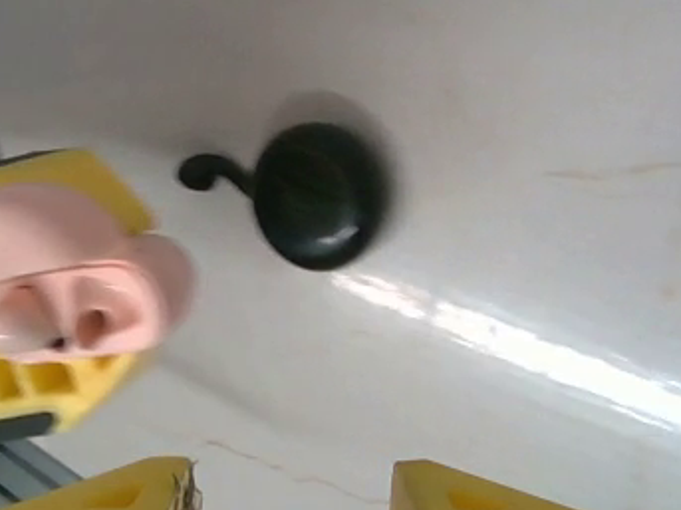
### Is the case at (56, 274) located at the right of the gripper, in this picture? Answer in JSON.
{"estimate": false}

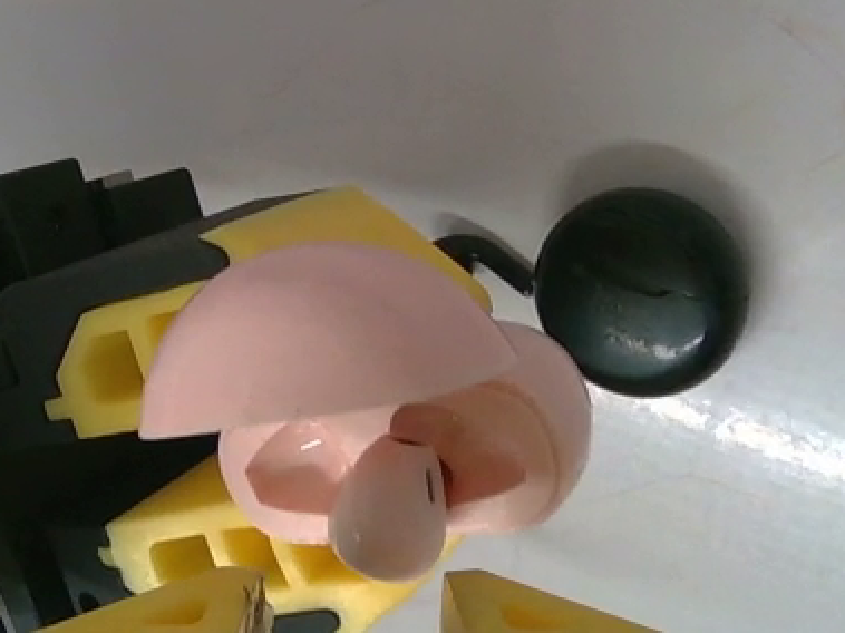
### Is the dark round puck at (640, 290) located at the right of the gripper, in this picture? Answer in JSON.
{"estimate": true}

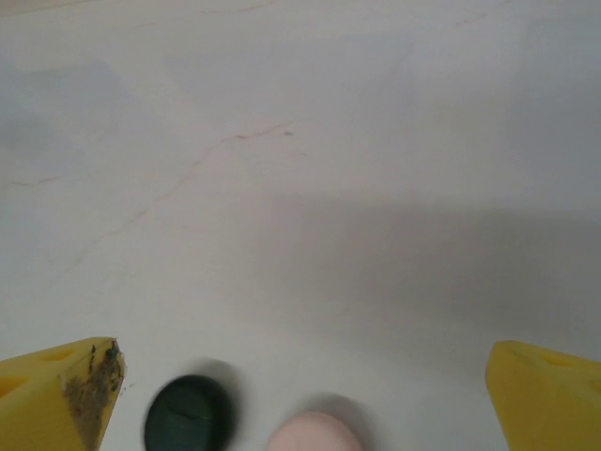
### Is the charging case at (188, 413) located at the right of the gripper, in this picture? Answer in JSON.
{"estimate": false}

